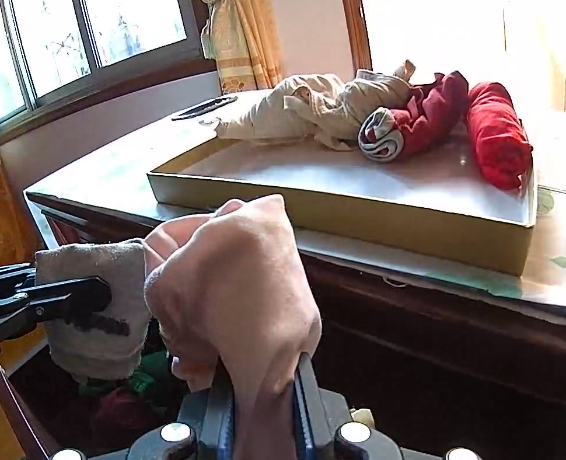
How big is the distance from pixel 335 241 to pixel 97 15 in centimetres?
176.2

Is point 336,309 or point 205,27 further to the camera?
point 205,27

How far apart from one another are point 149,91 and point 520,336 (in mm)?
1498

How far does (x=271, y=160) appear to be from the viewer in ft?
1.172

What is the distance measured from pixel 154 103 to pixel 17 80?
1.047 meters

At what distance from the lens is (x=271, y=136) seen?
15.24 inches

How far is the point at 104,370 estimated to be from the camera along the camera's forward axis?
0.611ft

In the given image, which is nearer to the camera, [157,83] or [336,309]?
[336,309]

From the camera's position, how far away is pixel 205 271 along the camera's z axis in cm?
10.1

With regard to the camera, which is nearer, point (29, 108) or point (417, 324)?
point (417, 324)

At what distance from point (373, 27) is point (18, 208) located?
203.6 centimetres

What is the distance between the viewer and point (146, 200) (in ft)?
1.081

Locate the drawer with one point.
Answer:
(139, 382)

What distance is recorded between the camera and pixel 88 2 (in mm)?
1276

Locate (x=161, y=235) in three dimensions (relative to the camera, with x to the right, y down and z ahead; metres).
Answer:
(-0.044, 0.001, 0.125)

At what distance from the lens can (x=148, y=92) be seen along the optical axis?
1.332 metres

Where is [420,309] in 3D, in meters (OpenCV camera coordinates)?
(0.069, 0.038, 0.167)

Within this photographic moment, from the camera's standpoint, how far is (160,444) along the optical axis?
0.065m
